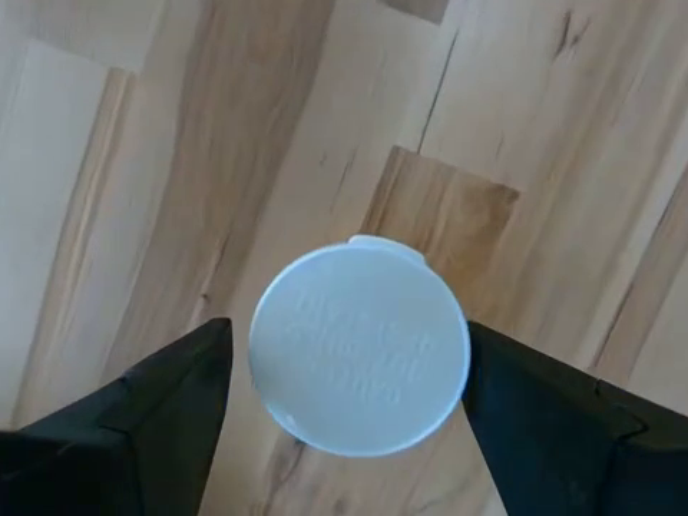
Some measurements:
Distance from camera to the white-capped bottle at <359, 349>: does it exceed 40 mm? Yes
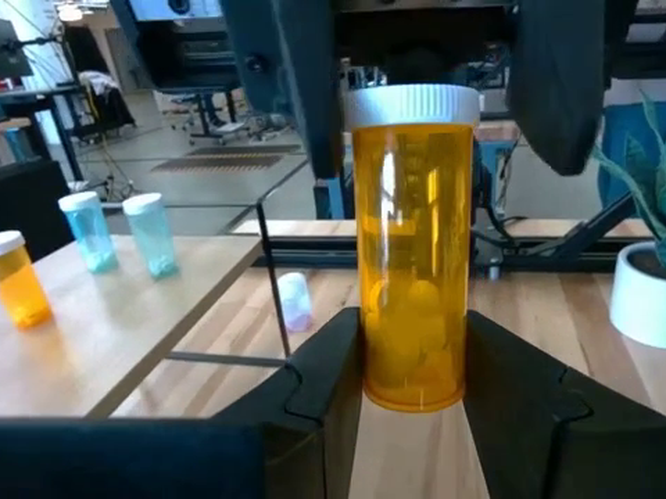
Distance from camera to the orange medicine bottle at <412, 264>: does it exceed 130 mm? No
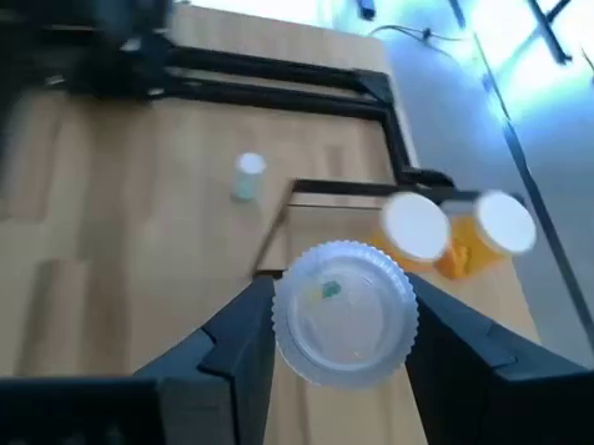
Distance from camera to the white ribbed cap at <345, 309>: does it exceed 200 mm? No
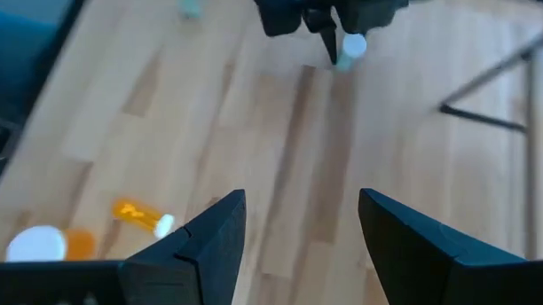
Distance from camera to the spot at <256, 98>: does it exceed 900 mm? No
